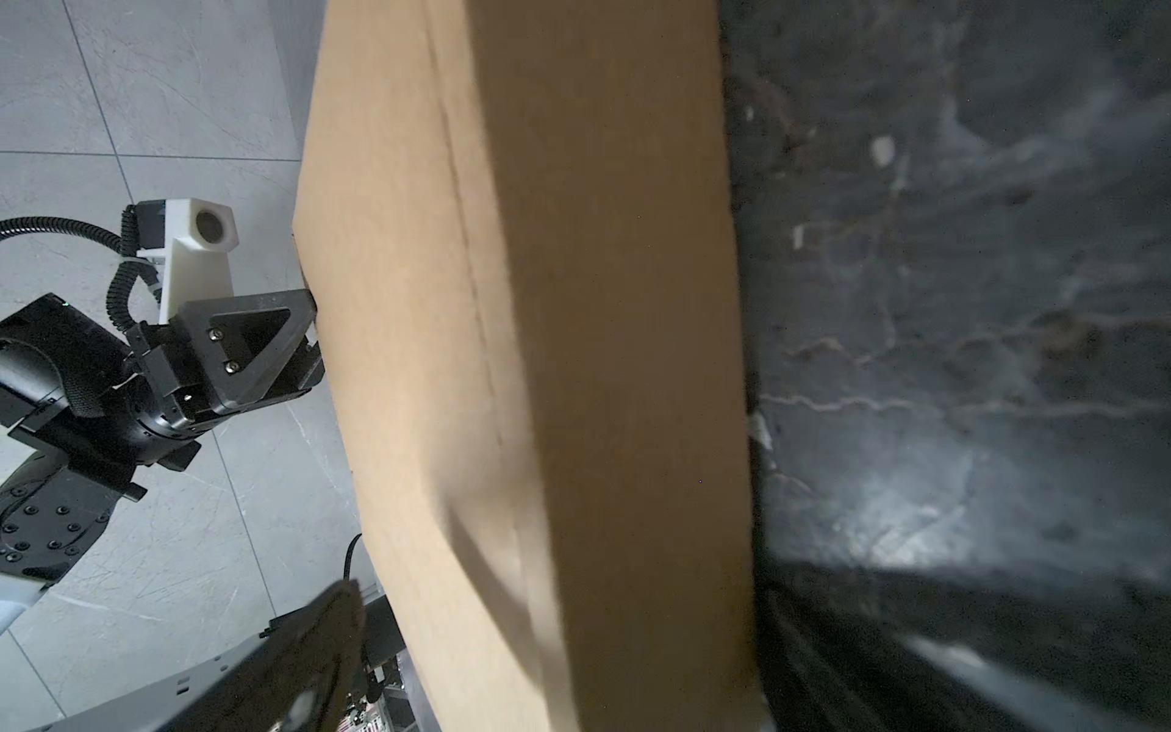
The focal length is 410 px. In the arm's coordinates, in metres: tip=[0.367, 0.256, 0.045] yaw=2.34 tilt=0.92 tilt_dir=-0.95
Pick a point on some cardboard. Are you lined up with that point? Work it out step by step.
Cardboard: at (457, 135)
Going straight down, the gripper lands at: (566, 601)
Offset right in the image ≈ 0.000 m
Offset up in the image ≈ 0.088 m
Image right, in the arm's axes = (cos(yaw), sin(yaw)) = (cos(2.34), sin(2.34)) = (-0.696, 0.718)
Image up, in the arm's axes = (-sin(yaw), cos(yaw)) = (-0.718, -0.696)
Move = offset right × image right + offset up × image up = 0.000 × (-0.696, 0.718) + 0.088 × (-0.718, -0.696) = (-0.063, -0.061) m
Target = tip + move = (0.367, 0.256) + (-0.063, -0.061) = (0.304, 0.195) m
Length of the move = √((-0.063)² + (-0.061)²) = 0.088 m
Lined up (within 0.02 m)? 0.088 ≥ 0.02, so no
